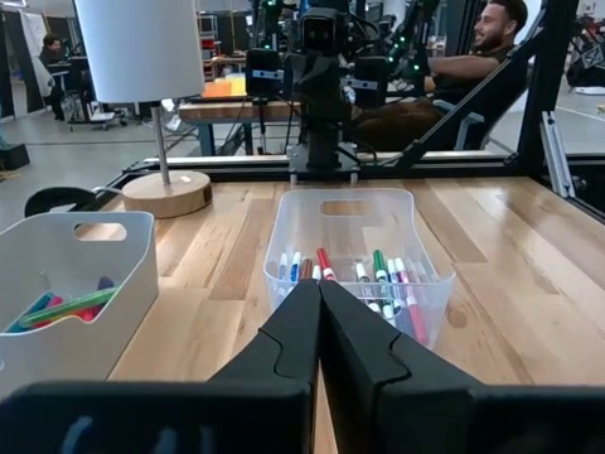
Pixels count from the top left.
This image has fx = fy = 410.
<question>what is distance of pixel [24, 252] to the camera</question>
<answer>roughly 38.9 centimeters</answer>
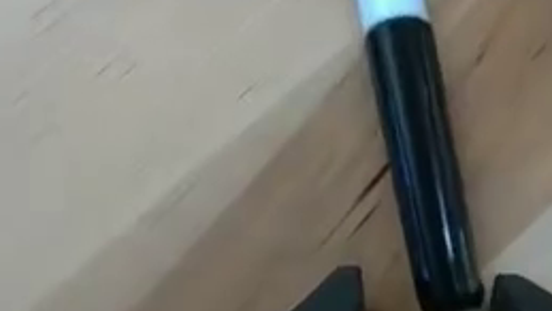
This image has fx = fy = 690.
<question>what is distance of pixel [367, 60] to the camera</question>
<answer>roughly 11.0 centimeters</answer>
